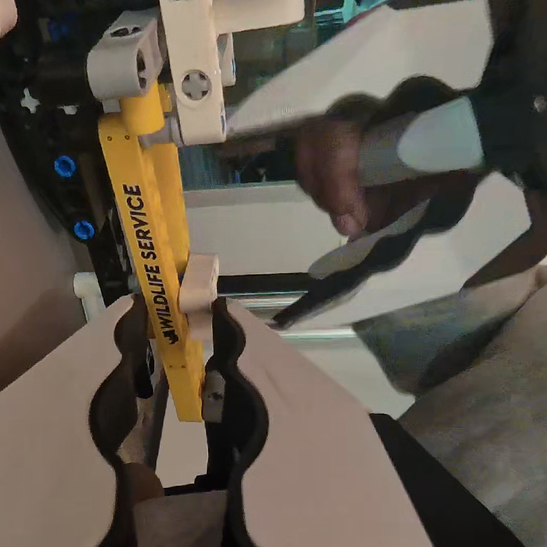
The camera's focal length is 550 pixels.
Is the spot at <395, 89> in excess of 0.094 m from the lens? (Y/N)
Y
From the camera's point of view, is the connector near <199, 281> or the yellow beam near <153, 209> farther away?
the connector
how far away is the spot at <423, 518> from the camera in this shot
around 0.076 m
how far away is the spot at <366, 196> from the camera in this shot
around 0.263 m
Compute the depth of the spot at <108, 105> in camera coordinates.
around 0.116 m
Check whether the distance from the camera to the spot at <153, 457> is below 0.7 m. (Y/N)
Y
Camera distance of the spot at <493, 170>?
around 0.207 m
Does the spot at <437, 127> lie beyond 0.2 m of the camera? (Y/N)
Y
